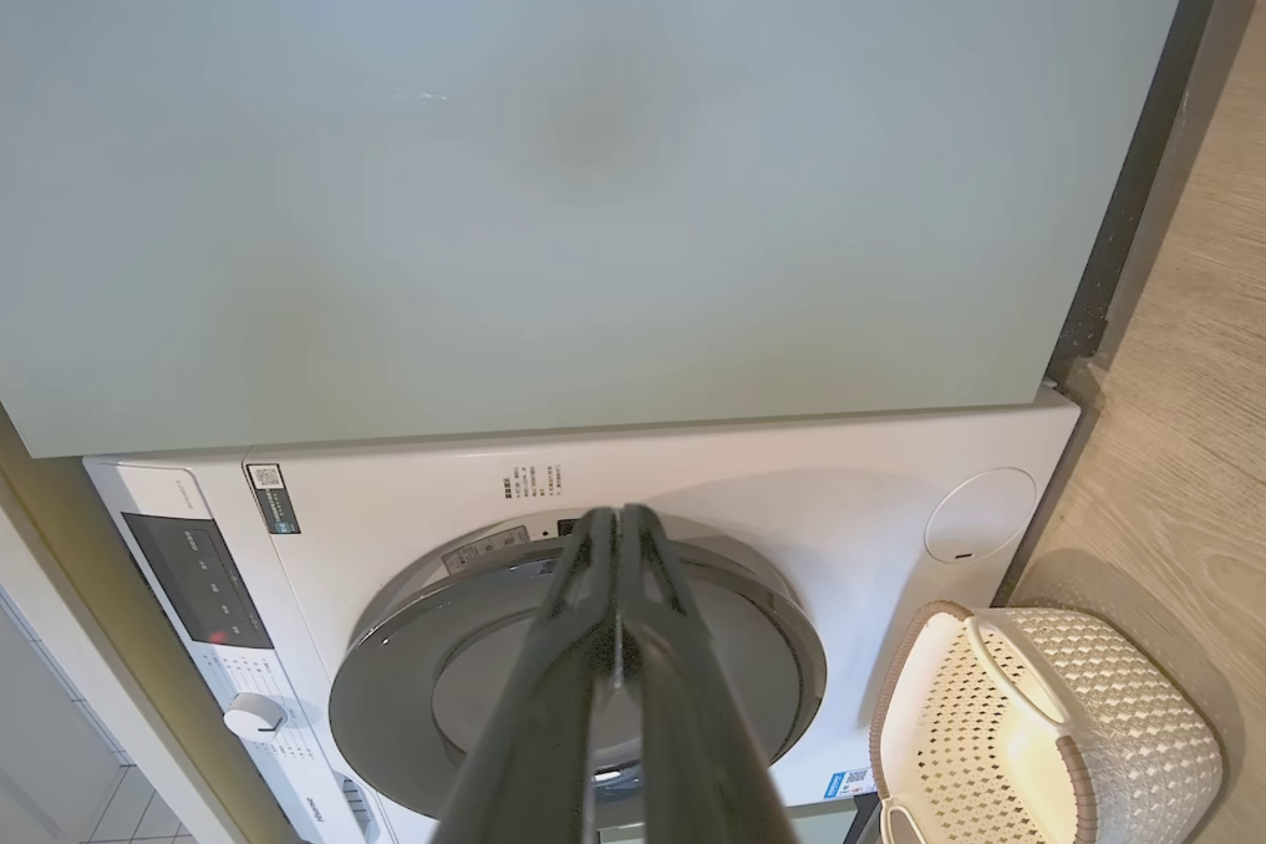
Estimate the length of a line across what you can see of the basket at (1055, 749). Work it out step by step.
Actual size ≈ 31.4 cm
Endpoints: (872, 749), (1218, 749)
Size in pixels = 1218 - 872 = 346 px
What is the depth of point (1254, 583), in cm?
39.9
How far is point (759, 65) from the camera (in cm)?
34.6
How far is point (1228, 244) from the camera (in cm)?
40.8
